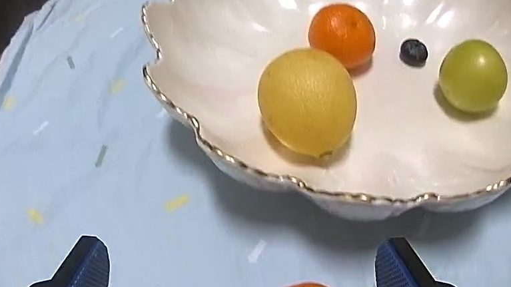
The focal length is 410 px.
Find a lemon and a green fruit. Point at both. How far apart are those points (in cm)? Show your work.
Lemon: at (306, 96), depth ≈ 20.7 cm
Green fruit: at (473, 75), depth ≈ 22.1 cm
Offset across the image ≈ 11.0 cm
Depth offset = 22.1 − 20.7 = 1.4 cm
Distance = √(offset across the image² + depth offset²) = √(11.0² + 1.4²) = 11.1 cm
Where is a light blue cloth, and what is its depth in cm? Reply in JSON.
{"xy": [70, 150], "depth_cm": 25.8}
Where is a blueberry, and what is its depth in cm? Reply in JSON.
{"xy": [414, 51], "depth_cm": 27.2}
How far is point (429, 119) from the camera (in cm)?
24.8
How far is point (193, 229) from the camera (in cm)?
22.0
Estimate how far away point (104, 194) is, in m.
0.236
